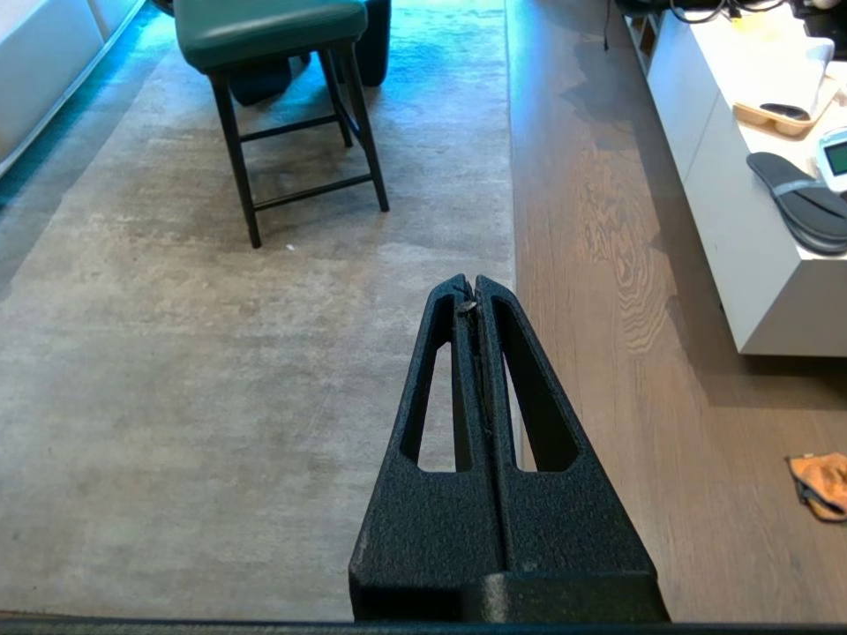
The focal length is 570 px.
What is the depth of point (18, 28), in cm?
177.8
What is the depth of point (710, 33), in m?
1.54
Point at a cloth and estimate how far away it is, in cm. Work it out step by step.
Position in the image: (832, 486)
Edges: (830, 453), (834, 522)
Size in pixels = √((834 − 830)² + (522 − 453)²) = 69 px
Real size ≈ 13.7 cm
Depth = focal length × real size / size in pixels = 570 × 13.7 / 69 = 113.2 cm
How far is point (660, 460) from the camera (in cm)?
122.9
